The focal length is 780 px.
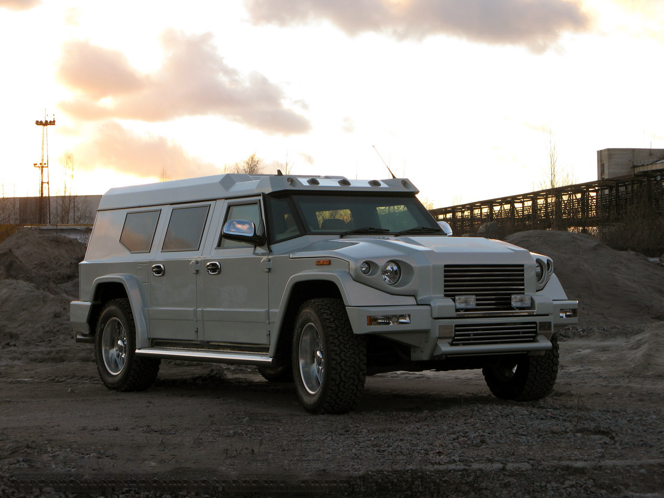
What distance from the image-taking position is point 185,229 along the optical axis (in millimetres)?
8344

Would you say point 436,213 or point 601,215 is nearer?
point 601,215

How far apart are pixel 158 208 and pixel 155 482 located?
4751 millimetres

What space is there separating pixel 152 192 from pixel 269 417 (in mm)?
3580

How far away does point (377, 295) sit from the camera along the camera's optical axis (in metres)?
6.14

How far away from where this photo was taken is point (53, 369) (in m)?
11.6

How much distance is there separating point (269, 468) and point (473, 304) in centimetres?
238

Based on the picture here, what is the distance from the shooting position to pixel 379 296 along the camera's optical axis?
614 centimetres

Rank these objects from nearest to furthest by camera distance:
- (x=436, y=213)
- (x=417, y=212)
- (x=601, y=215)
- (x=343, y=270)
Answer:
(x=343, y=270), (x=417, y=212), (x=601, y=215), (x=436, y=213)

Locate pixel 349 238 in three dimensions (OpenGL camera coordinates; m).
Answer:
(0.16, 0.10, -7.14)

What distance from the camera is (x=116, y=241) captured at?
9.31 m

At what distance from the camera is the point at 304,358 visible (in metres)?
6.78

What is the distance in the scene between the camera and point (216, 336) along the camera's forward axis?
7742mm

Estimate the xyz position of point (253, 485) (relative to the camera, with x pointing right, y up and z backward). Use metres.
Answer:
(-0.45, -1.35, -4.48)

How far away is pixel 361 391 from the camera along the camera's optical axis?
20.8ft

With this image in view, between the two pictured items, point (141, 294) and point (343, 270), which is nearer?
point (343, 270)

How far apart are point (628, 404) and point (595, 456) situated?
108 inches

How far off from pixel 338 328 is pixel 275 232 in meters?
1.47

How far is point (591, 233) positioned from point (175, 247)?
25.5 metres

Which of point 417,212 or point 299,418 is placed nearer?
point 299,418

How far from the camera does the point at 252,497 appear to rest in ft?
14.5

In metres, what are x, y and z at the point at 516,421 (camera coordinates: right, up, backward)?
(1.35, -1.26, -5.71)

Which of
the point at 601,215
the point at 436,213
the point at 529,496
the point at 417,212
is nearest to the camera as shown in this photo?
the point at 529,496
